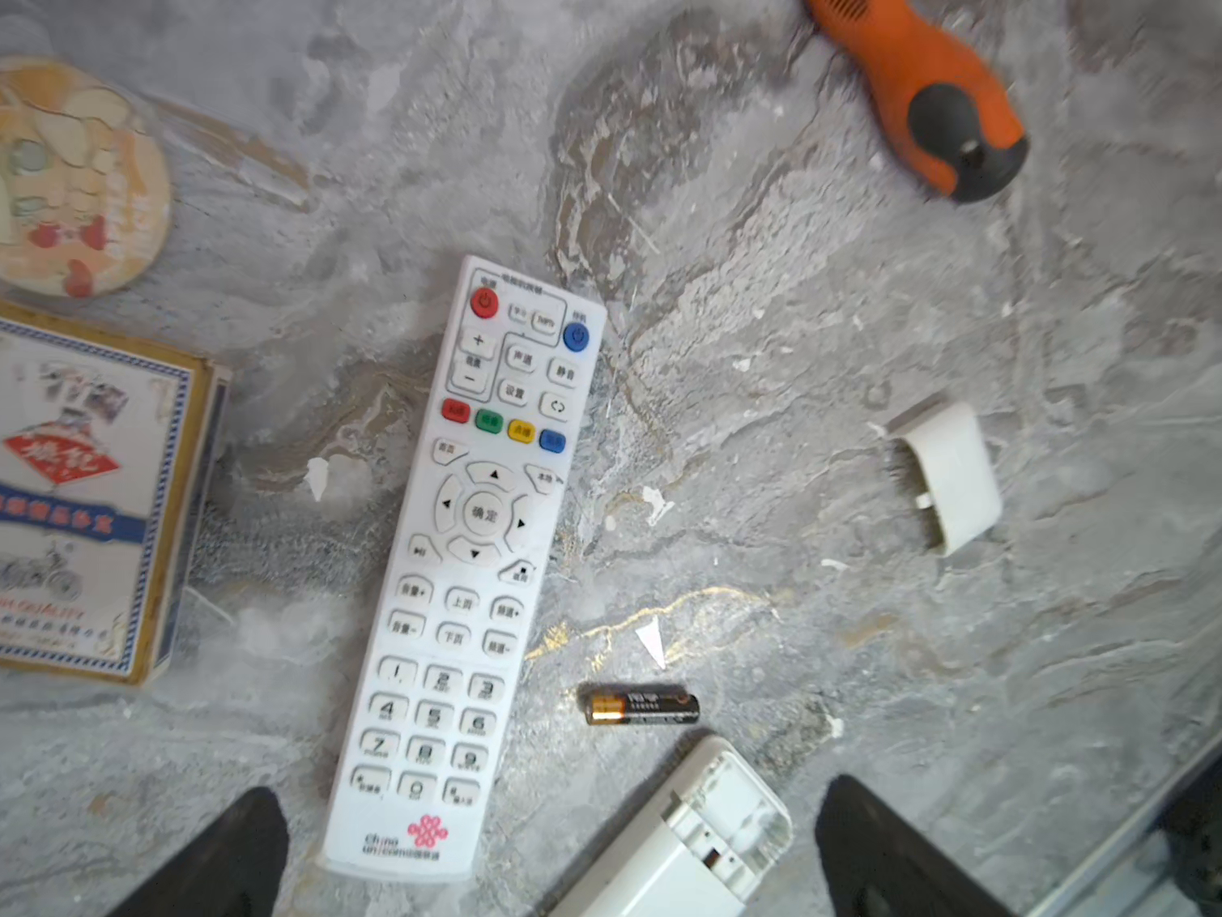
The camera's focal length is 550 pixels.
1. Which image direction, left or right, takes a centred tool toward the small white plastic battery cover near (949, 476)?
Right.
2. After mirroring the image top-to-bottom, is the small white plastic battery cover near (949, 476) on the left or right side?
Right.
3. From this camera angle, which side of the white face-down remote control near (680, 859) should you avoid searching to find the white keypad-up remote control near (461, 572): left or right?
Right.
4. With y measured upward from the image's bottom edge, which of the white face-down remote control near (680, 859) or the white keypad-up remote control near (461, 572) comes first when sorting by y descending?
The white keypad-up remote control.
